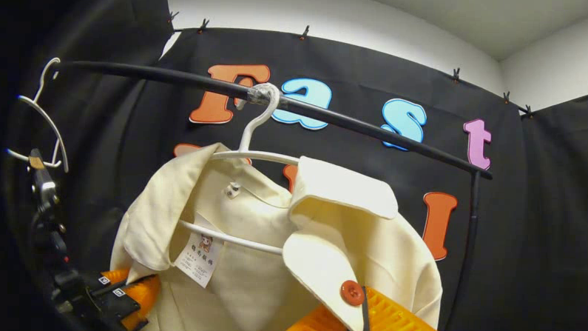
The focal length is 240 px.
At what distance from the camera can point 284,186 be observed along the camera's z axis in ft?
2.791

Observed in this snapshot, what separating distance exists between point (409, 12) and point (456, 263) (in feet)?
8.401

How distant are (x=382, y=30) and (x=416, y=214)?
6.117 feet

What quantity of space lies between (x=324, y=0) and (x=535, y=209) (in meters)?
2.490

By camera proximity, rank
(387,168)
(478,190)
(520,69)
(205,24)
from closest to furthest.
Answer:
(478,190)
(387,168)
(205,24)
(520,69)

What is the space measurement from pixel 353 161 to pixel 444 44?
199.6 cm

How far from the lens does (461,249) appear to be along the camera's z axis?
758 mm

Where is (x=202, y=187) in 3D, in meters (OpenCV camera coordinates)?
(-0.119, 0.030, 0.287)

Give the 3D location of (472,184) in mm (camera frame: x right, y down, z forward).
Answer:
(355, 40, 375)

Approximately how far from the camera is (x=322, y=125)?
911mm

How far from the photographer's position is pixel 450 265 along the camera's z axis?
0.740m

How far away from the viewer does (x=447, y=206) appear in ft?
2.663

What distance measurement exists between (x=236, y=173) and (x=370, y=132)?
19.3 centimetres

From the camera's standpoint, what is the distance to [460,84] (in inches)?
38.50

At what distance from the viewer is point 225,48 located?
1034 millimetres

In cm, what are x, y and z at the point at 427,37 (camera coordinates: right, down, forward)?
(118.7, -146.0, 172.4)

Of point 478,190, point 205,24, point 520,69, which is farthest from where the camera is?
point 520,69

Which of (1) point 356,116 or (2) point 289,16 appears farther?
(2) point 289,16

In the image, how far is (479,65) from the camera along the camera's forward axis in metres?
1.679

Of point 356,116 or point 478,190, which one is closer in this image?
point 478,190

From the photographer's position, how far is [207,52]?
3.353ft

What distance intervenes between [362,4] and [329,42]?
1.371 metres

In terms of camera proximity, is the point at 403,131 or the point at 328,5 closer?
the point at 403,131
